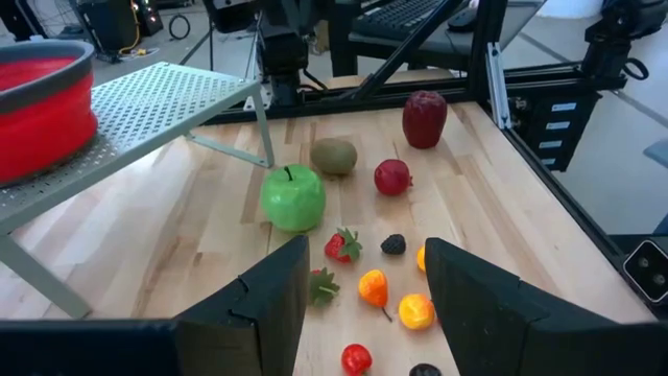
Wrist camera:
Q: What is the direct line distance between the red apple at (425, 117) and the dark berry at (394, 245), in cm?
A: ~22.1 cm.
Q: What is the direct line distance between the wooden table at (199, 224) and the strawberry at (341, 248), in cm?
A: ~19.9 cm.
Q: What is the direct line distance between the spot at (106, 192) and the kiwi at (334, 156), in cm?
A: ~35.0 cm.
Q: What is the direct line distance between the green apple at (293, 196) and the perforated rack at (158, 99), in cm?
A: ~21.5 cm.
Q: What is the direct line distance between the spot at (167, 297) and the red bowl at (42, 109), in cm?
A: ~20.6 cm.
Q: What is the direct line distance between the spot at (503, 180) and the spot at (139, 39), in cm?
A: ~487.2 cm.
